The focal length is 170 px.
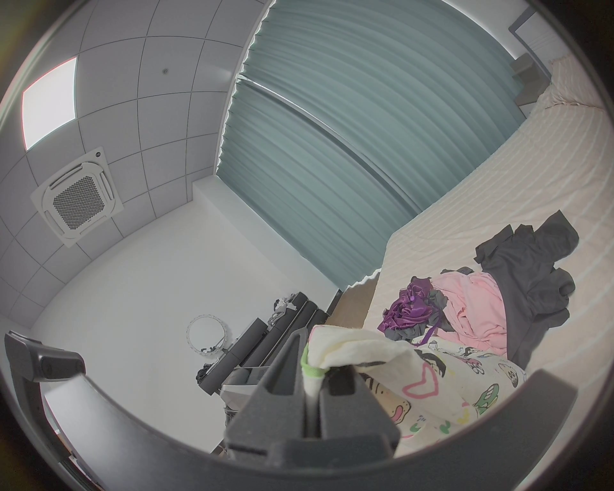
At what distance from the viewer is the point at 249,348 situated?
157.9 cm

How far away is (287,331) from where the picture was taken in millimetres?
1860

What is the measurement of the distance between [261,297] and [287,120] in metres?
2.244

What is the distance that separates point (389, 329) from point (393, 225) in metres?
1.327

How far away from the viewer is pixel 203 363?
1501 mm

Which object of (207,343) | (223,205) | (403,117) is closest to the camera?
(403,117)

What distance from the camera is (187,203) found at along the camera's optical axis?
2.415 meters

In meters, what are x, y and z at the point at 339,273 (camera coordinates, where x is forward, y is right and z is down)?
(2.371, 0.474, 0.404)

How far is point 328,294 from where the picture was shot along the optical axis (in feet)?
7.803

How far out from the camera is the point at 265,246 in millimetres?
2306

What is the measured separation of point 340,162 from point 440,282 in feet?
4.617

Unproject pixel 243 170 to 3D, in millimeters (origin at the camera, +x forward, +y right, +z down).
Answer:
(2184, -917, -1086)

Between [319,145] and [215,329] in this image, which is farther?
[215,329]

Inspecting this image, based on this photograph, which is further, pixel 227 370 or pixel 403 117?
pixel 227 370

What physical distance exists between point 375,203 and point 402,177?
36.3 centimetres

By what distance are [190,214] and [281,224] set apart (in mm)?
1557

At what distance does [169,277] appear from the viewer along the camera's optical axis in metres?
1.797

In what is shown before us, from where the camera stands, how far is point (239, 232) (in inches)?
88.05

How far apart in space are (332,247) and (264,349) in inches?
58.71

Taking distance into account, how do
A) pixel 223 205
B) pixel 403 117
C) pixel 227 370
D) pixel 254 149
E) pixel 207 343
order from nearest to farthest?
pixel 403 117 → pixel 227 370 → pixel 207 343 → pixel 254 149 → pixel 223 205

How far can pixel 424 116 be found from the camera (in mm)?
913

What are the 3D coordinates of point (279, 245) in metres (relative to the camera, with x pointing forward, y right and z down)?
(2.415, -0.405, -0.005)

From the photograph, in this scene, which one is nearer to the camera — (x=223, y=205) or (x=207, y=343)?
(x=207, y=343)
